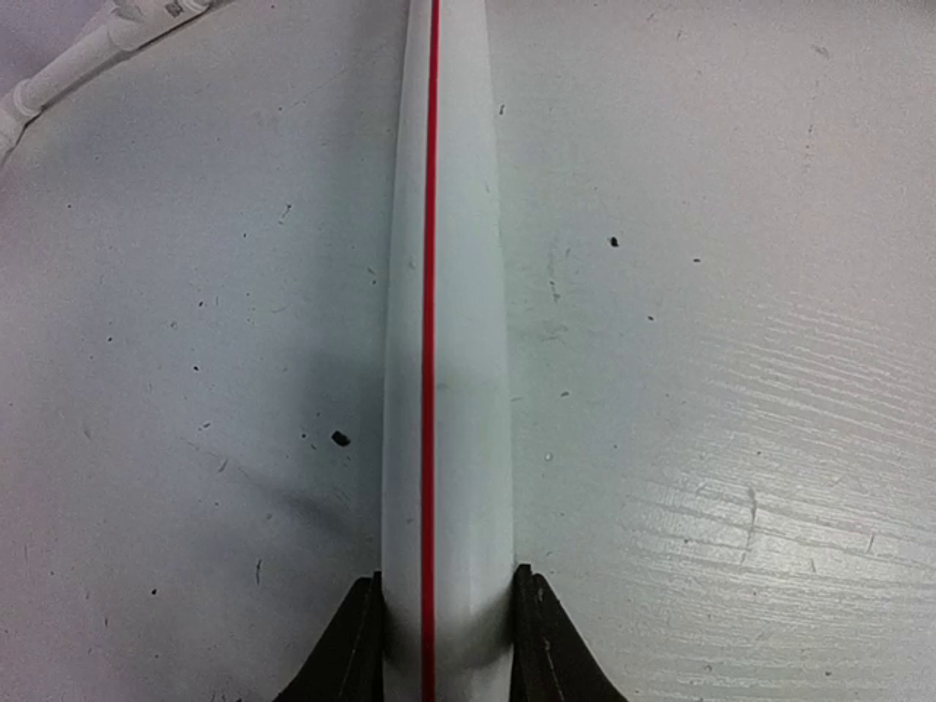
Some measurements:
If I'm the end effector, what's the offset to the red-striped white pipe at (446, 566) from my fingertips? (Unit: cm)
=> Left 0.2 centimeters; up 1.3 centimeters; back 0.3 centimeters
